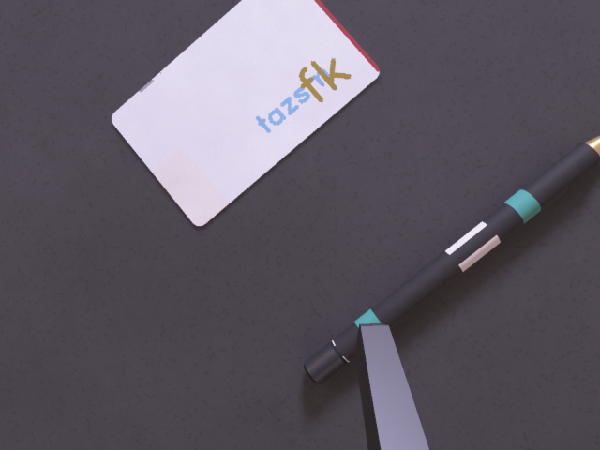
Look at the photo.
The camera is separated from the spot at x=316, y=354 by 6.0 inches.
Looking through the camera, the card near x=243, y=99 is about 6.4 inches away.
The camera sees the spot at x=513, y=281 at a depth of 6.0 inches.
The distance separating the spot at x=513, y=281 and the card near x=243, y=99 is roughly 4.4 inches.
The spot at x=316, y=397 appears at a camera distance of 6.2 inches.
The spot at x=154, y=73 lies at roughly 6.6 inches from the camera.
